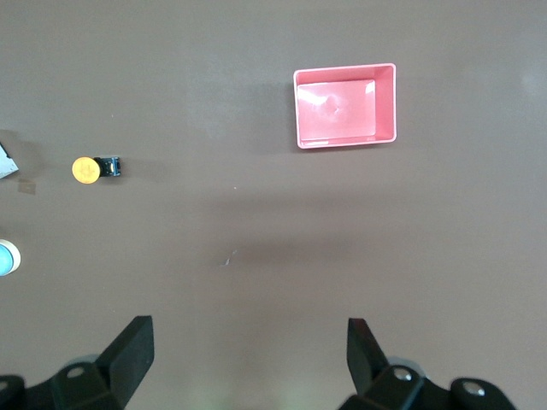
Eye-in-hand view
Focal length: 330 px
Input: From where this photo was taken, how far away is the pink box seen at (388, 102)?
Output: That's 48.7 cm.
Input: Who's closer to the camera, the surface at (146, 31) or the surface at (220, 381)?
Output: That's the surface at (146, 31).
Input: please estimate depth for the surface at (268, 159)
Output: 55.4 cm from the camera.
Input: I want to know how far the surface at (296, 160) is from the camera.
Output: The depth is 55.5 cm.
